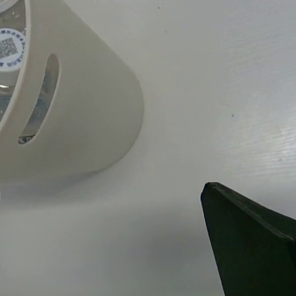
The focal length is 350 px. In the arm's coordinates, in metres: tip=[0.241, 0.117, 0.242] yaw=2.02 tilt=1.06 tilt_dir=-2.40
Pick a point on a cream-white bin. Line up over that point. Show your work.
Cream-white bin: pixel (90, 109)
Where the gripper would land: (206, 186)
Offset right in the image ≈ -0.062 m
Offset up in the image ≈ 0.062 m
Image right, in the arm's axes = (cos(yaw), sin(yaw)) = (cos(2.02), sin(2.02)) = (-0.434, 0.901)
Image up, in the arm's axes = (-sin(yaw), cos(yaw)) = (-0.901, -0.434)
Move = offset right × image right + offset up × image up = -0.062 × (-0.434, 0.901) + 0.062 × (-0.901, -0.434) = (-0.029, -0.083) m
New position = tip + move = (0.241, 0.117) + (-0.029, -0.083) = (0.212, 0.034) m
Distance to move = √((-0.029)² + (-0.083)²) = 0.088 m
Lined up already (within 0.02 m)? 0.088 ≥ 0.02, so no
